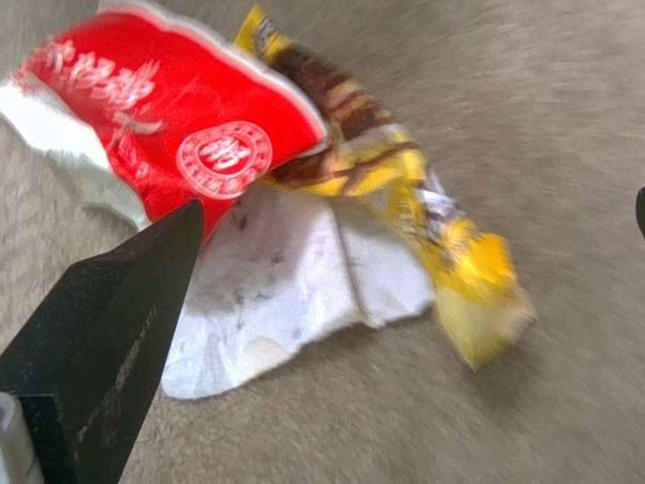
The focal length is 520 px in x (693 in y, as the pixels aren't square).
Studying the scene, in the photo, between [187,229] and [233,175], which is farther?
[233,175]

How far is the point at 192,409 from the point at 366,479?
8.1 cm

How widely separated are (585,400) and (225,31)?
0.790ft

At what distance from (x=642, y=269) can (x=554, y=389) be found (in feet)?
0.217

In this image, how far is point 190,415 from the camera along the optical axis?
0.244 m

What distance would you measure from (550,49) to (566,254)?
9.2cm

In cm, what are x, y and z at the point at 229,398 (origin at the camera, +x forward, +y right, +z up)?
(24.5, -4.1, -5.2)

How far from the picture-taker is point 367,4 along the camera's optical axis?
0.297 meters

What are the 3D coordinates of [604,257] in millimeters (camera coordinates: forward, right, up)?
(246, 140, -6)

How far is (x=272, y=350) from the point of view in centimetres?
24.4

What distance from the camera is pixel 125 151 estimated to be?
8.77 inches

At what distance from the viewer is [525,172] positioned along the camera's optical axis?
0.859 ft

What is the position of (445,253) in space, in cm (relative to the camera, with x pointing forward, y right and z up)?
(22.4, 5.4, -0.4)

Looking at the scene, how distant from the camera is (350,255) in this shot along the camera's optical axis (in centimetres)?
25.3

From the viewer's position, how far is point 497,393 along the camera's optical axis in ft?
0.768

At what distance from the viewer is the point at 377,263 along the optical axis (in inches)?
9.93

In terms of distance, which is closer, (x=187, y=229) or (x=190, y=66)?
(x=187, y=229)

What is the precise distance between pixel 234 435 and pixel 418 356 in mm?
86

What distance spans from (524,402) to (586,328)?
0.042m

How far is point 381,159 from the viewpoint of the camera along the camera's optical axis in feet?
0.786
